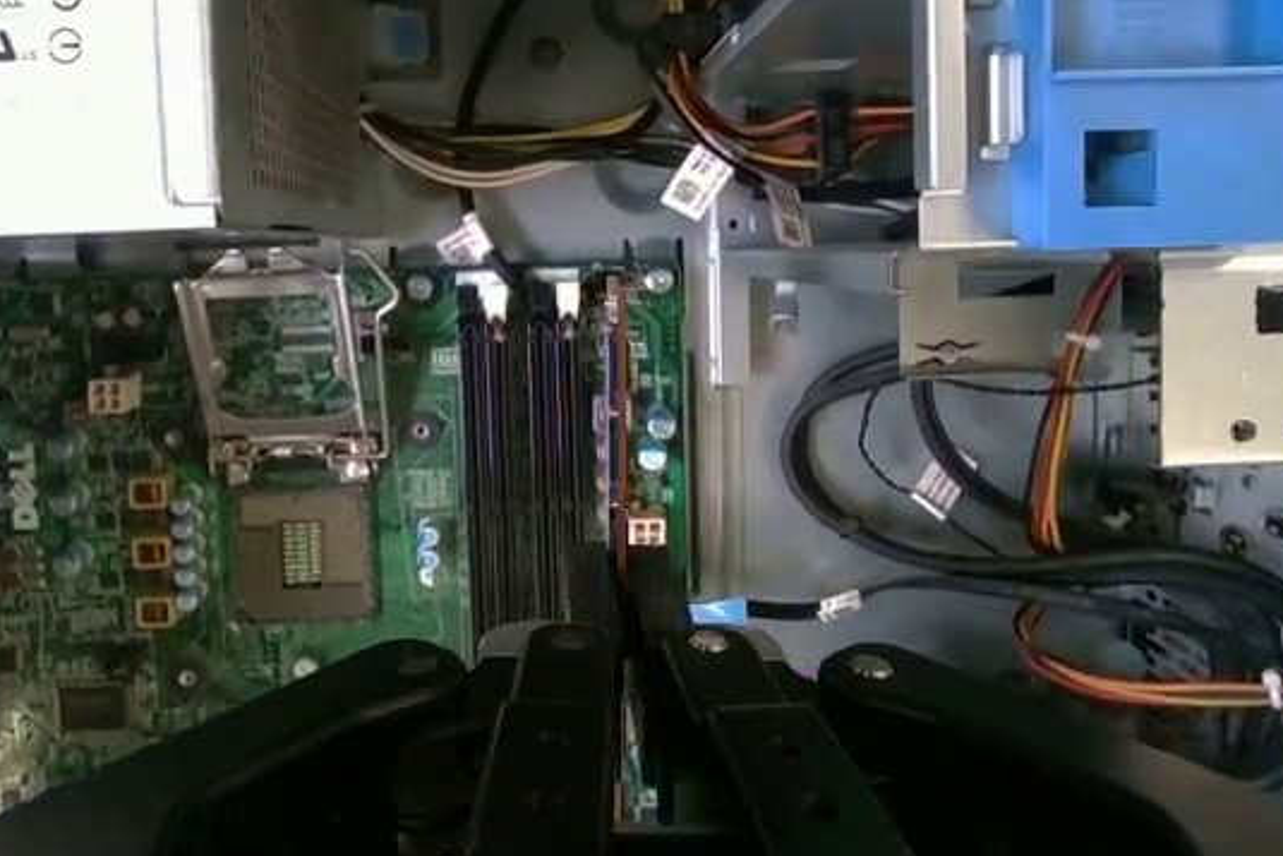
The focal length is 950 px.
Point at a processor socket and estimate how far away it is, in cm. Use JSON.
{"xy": [293, 557], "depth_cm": 29.0}
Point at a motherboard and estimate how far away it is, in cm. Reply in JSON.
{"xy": [49, 519], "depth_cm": 28.8}
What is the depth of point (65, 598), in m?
0.29
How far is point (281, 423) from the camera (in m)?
0.28
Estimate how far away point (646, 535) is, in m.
0.29
